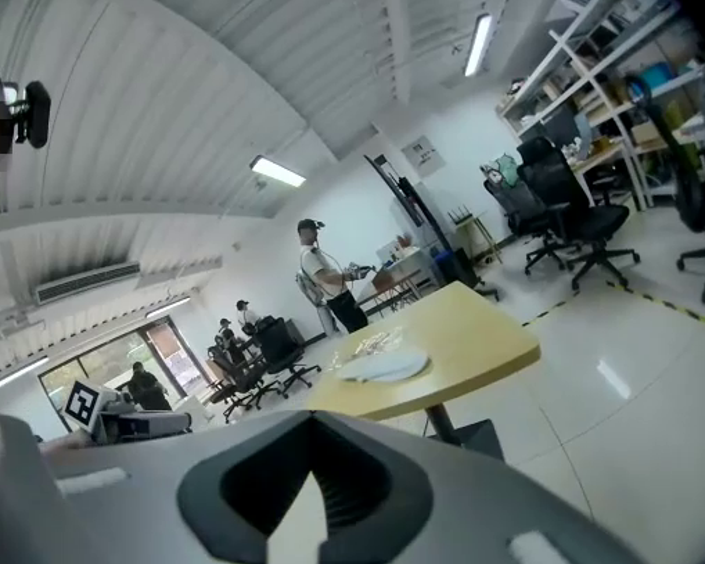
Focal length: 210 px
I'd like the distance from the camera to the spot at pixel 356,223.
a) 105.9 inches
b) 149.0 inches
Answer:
b
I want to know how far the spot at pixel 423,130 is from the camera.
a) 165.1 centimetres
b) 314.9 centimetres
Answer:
b
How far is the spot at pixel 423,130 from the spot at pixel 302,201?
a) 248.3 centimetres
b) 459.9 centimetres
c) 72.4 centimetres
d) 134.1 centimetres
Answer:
a
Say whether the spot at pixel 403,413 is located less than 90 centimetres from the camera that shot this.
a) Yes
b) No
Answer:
a
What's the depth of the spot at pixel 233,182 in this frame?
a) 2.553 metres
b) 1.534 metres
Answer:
a
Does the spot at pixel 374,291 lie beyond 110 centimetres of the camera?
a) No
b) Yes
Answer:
b
